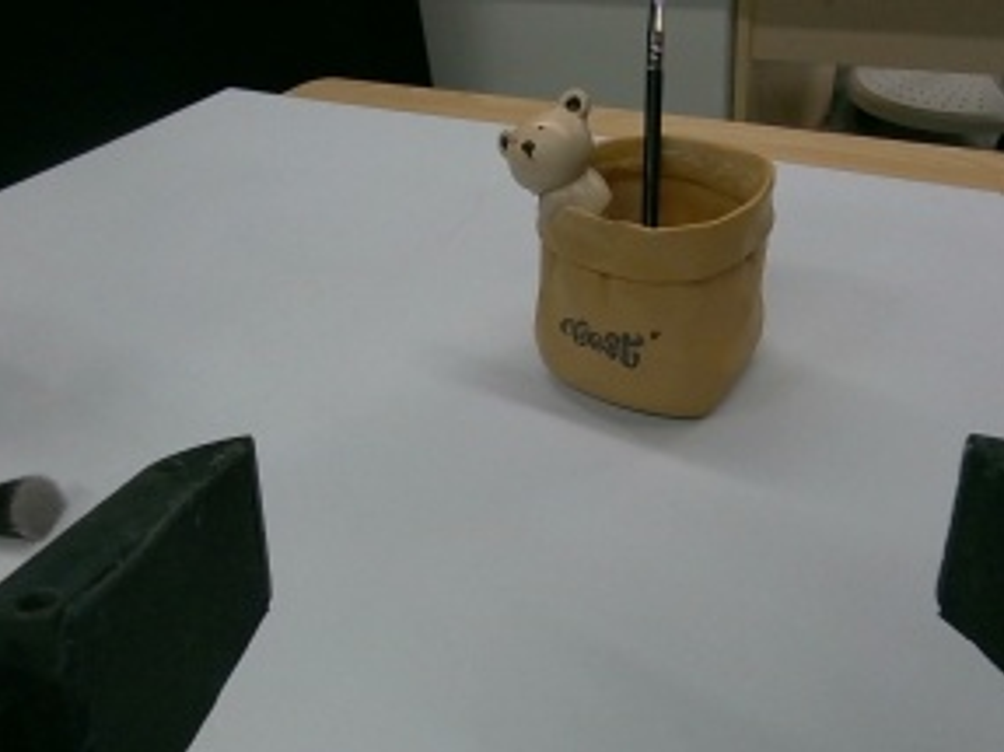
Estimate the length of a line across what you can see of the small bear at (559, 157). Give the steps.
Physical size ≈ 2.7 cm
Edge pixels: (509, 170), (594, 148)
Apparent size = √((594 - 509)² + (170 - 148)²) = 88 px
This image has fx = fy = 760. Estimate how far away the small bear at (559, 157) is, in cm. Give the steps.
Depth = focal length · physical size / apparent size = 760 · 2.7 / 88 = 23.3 cm
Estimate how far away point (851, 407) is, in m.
0.268
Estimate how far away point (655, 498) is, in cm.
24.7
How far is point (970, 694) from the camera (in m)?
0.185
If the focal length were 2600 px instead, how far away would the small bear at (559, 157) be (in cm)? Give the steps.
Depth = focal length · physical size / apparent size = 2600 · 2.7 / 88 = 79.8 cm
